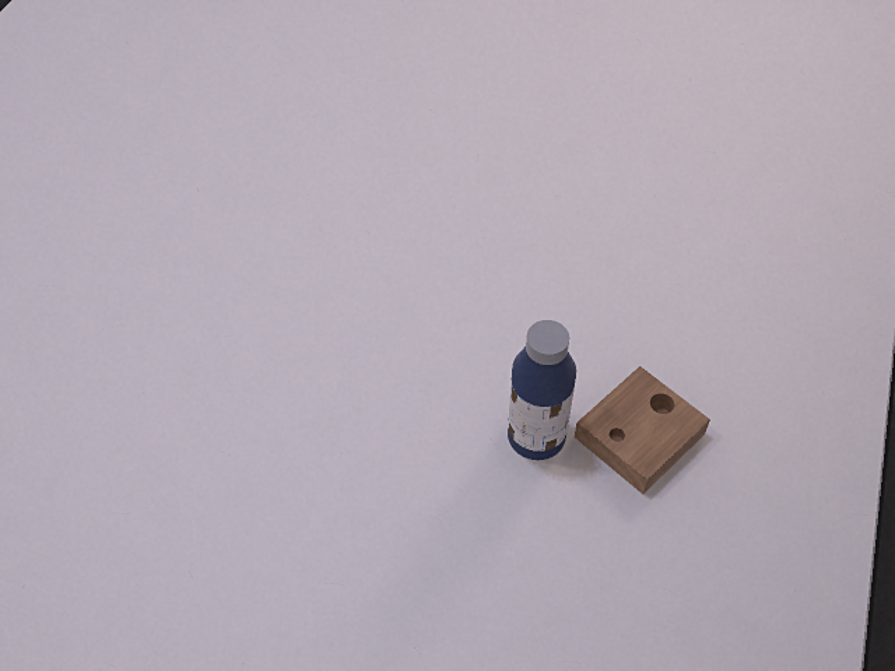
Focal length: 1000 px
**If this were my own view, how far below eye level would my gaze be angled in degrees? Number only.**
54

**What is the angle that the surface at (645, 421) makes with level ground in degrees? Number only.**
0

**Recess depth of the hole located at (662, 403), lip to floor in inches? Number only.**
0.8

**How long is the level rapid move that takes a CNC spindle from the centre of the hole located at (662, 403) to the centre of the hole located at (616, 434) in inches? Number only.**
1.9

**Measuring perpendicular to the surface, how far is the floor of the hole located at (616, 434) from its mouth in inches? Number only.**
0.4

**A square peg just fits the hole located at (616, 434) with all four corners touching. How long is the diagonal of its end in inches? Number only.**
0.5

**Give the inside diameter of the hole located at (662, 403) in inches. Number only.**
0.8

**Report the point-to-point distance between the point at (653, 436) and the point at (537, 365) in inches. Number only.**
5.3

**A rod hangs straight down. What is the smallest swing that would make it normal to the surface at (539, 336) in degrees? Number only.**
0

